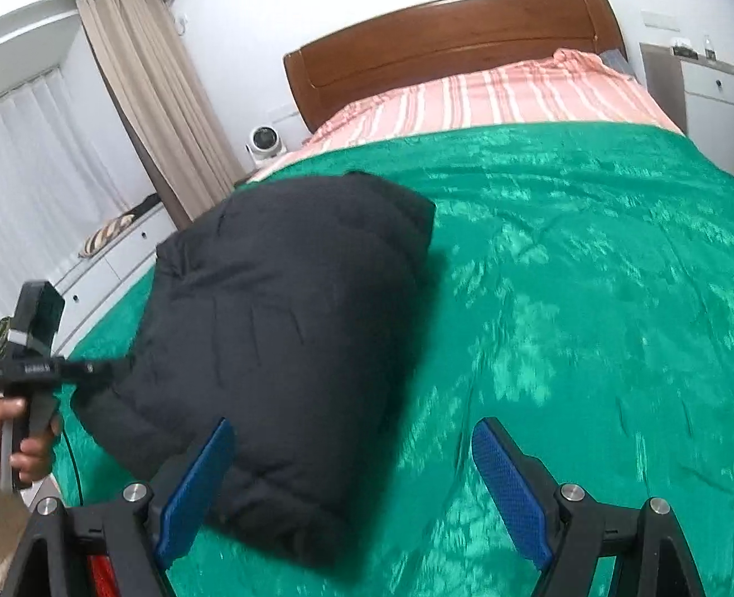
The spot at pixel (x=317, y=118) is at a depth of 1.9 m.
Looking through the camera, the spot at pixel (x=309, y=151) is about 1.5 m away.
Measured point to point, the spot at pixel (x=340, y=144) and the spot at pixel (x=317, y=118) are 0.8 m apart.
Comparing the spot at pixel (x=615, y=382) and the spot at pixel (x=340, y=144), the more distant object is the spot at pixel (x=340, y=144).
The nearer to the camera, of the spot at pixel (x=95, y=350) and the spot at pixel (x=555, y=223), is the spot at pixel (x=555, y=223).
